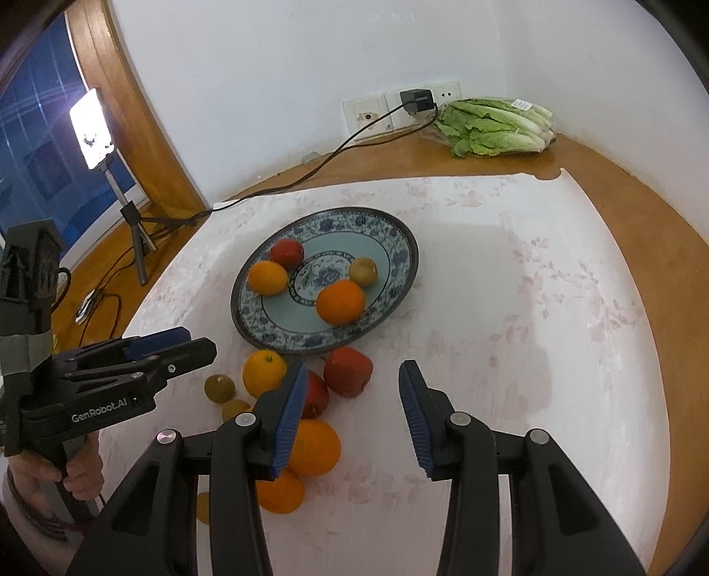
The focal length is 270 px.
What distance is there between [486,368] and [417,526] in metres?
0.109

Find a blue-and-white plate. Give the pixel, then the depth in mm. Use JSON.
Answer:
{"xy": [283, 312], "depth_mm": 233}

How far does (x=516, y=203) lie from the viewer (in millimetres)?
251

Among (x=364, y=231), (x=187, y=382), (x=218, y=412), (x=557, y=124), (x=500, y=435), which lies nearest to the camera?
(x=500, y=435)

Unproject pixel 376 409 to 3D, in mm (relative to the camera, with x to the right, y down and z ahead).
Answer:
(14, 71, 165)

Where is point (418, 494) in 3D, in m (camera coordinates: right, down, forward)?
(0.037, 0.112, 0.124)

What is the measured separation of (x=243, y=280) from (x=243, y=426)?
211 millimetres

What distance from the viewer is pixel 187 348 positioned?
152 mm

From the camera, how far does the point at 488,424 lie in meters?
0.138

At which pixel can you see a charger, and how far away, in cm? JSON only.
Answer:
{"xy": [416, 101], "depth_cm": 38.9}

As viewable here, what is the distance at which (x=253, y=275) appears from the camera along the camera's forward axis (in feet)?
0.778

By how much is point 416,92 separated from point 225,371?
52.2 cm

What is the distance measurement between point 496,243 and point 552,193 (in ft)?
0.439

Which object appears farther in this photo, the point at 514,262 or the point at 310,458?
the point at 514,262

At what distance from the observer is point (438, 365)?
0.173 m

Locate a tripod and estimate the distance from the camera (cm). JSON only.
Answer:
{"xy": [131, 215], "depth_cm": 36.6}

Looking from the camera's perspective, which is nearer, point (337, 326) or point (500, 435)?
point (500, 435)

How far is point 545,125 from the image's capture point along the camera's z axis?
0.299 metres

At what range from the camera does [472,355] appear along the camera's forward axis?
16.9 centimetres

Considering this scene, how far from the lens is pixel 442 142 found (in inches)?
14.83
